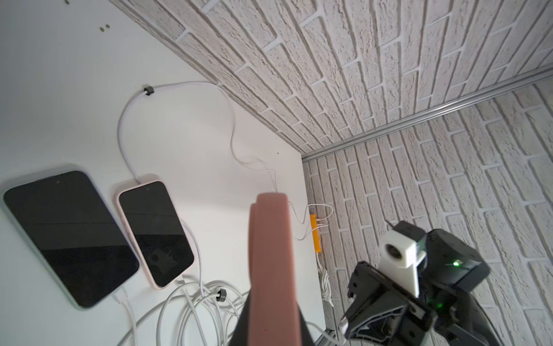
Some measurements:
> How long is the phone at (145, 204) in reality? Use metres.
The true length of the phone at (145, 204), not its pixel size, is 0.150 m.
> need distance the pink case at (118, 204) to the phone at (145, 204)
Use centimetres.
Taking depth into account, the pink case at (118, 204) and the phone at (145, 204) are 3.4 cm apart.
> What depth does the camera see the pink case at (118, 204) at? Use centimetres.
The estimated depth of the pink case at (118, 204) from the camera is 27.3 cm.
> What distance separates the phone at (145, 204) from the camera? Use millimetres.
Measured from the camera, the phone at (145, 204) is 300 mm away.
